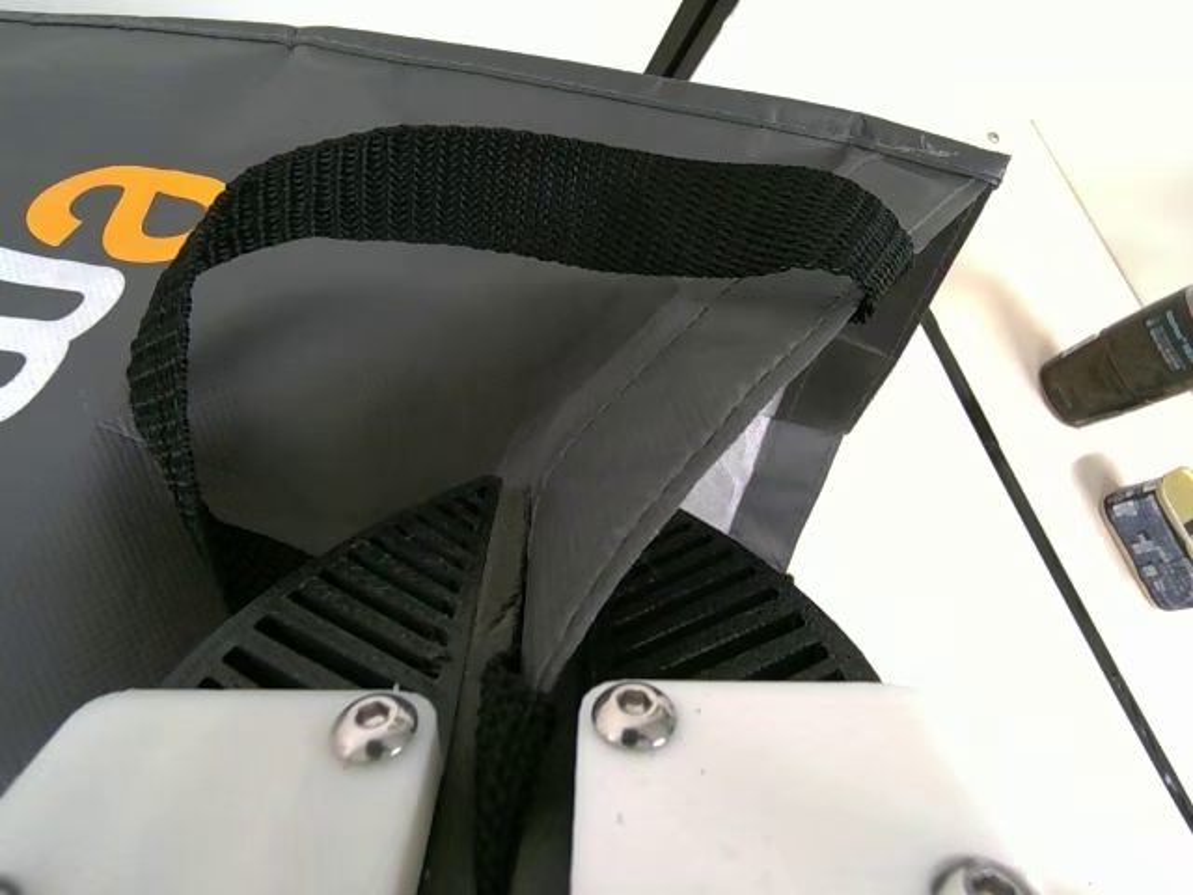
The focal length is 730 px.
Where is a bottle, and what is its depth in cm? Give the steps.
Position in the image: (1138, 362)
Opposite edges: (1111, 325), (1147, 403)
Span in the image = sqrt((1147 - 1111)^2 + (403 - 325)^2) = 86 px
Actual span: about 6.3 cm
Depth = focal length * actual span / span in the image = 730 * 6.3 / 86 = 53.5 cm
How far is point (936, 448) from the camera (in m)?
0.518
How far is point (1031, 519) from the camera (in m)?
0.532
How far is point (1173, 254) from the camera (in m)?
0.679
